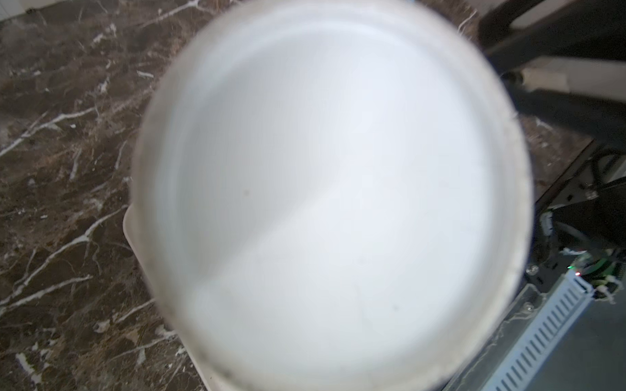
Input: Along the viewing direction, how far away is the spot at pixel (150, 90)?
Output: 35.3 cm
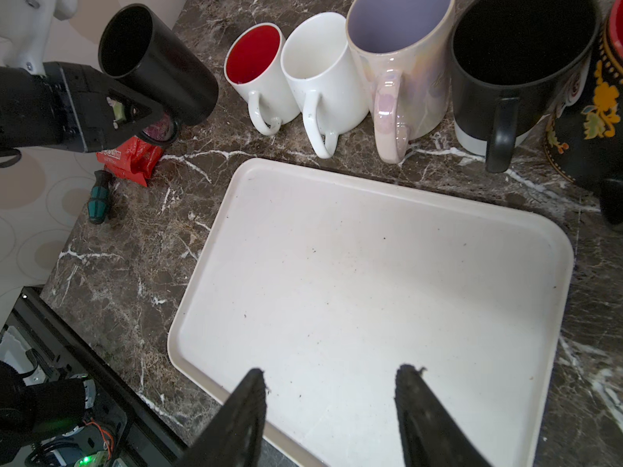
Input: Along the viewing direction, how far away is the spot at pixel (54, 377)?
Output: 41.6 cm
